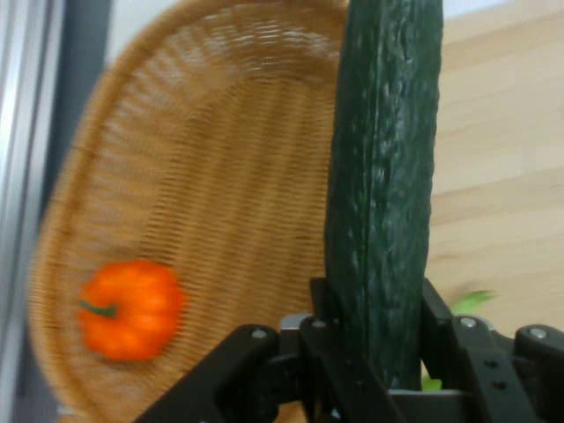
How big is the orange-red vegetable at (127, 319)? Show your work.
Actual size ≈ 7.4 cm
Edge pixels: (119, 359), (139, 260)
Size in the image = √((139 − 119)² + (359 − 260)²) = 101 px
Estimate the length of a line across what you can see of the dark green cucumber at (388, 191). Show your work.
Actual size ≈ 3.0 cm
Edge pixels: (327, 188), (429, 194)
Size in the image = √((429 − 327)² + (194 − 188)²) = 102 px
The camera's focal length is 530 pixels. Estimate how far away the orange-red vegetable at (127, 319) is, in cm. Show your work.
Distance = focal length × actual size / size in the image = 530 × 7.4 / 101 = 38.8 cm
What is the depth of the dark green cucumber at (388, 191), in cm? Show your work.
Distance = focal length × actual size / size in the image = 530 × 3.0 / 102 = 15.6 cm
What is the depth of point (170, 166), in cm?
46.2
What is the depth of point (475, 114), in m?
0.418
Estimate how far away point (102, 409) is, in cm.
38.9
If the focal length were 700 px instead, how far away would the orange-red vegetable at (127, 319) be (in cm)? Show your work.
Distance = focal length × actual size / size in the image = 700 × 7.4 / 101 = 51.3 cm
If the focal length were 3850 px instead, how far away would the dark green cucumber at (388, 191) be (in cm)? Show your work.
Distance = focal length × actual size / size in the image = 3850 × 3.0 / 102 = 113.2 cm
